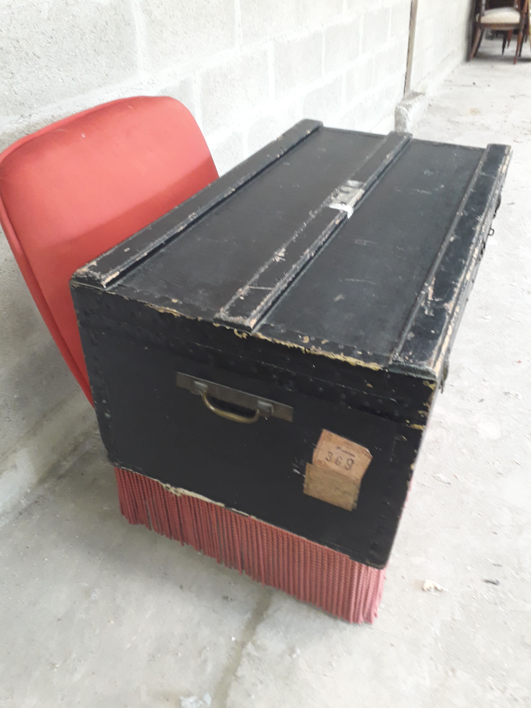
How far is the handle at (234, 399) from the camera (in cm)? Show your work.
Edges: (177, 385), (292, 421)
Actual size ≈ 16.4 cm
Size in pixels = √((292 - 177)² + (421 - 385)²) = 121 px
Focal length ≈ 550 px
Depth = focal length · actual size / size in pixels = 550 · 16.4 / 121 = 74.5 cm
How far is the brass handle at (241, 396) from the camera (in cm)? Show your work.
Edges: (176, 385), (292, 420)
Actual size ≈ 16.5 cm
Size in pixels = √((292 - 176)² + (420 - 385)²) = 121 px
Depth = focal length · actual size / size in pixels = 550 · 16.5 / 121 = 75.0 cm
